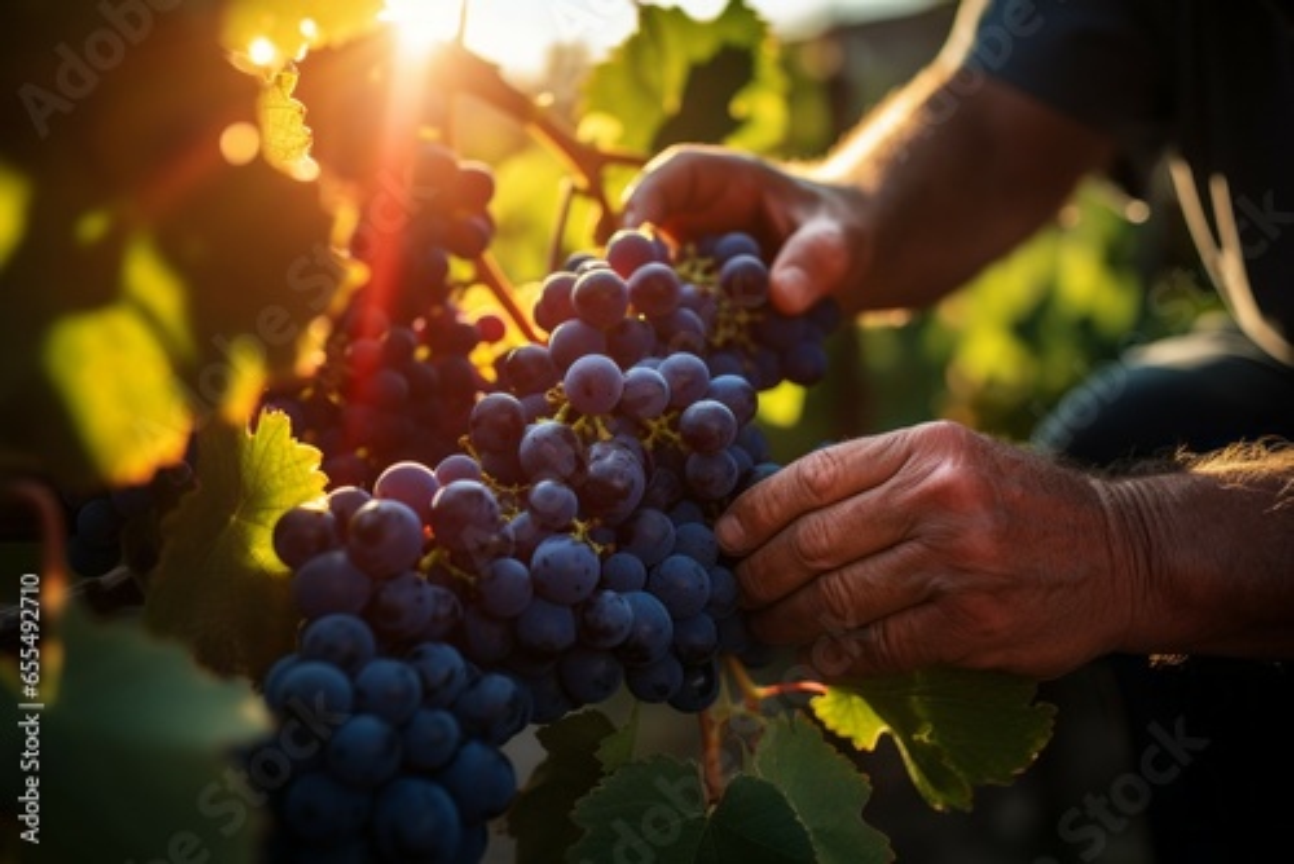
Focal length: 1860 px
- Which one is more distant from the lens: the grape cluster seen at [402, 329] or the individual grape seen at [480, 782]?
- The grape cluster is deeper.
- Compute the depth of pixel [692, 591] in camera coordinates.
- Roughly 0.597 meters from the viewpoint.
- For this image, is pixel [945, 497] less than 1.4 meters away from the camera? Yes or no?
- yes
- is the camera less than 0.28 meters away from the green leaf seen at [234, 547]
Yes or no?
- no
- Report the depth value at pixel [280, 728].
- 0.510 meters.
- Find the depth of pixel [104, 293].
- Its depth is about 0.521 meters.
